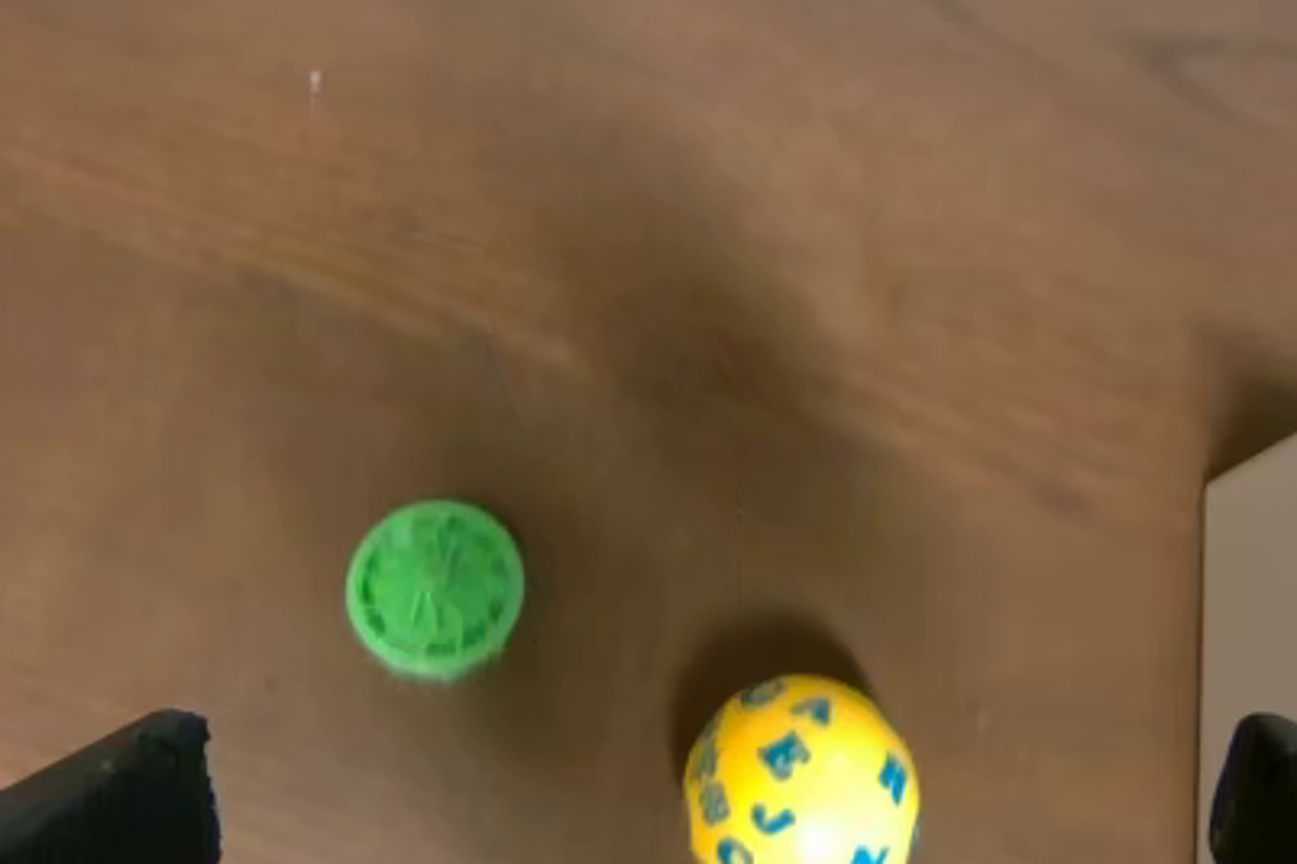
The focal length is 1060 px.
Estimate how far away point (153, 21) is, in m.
0.411
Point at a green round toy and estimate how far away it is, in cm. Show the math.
Location: (438, 577)
Edges: (347, 592), (522, 592)
Size in pixels = 522 - 347 = 175 px
True size ≈ 5.1 cm
Depth = focal length × true size / size in pixels = 1060 × 5.1 / 175 = 30.9 cm
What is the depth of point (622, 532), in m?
0.357
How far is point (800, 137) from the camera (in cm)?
44.4
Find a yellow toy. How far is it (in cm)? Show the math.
Location: (803, 791)
Edges: (687, 802), (920, 802)
Size in pixels = 920 - 687 = 233 px
True size ≈ 6.2 cm
Depth = focal length × true size / size in pixels = 1060 × 6.2 / 233 = 28.2 cm
